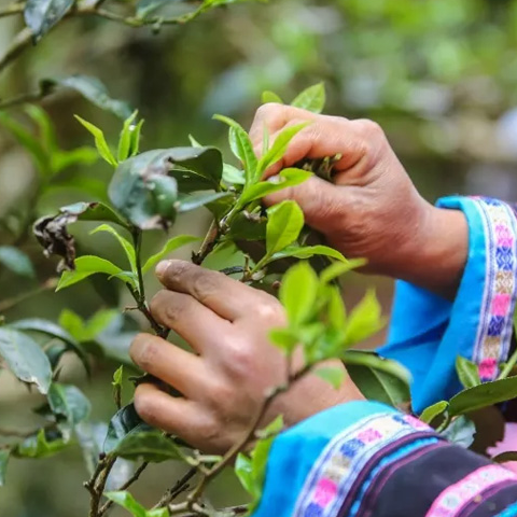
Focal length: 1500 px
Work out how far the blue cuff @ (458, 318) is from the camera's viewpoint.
about 0.813m
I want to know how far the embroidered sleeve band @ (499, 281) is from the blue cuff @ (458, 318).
about 0.030m
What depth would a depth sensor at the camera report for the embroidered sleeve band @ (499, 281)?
about 0.813m
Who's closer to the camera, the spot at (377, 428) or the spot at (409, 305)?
the spot at (377, 428)
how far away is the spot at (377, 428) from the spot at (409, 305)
about 0.193m
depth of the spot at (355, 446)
about 0.678m
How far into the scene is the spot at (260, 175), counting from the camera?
about 0.684m
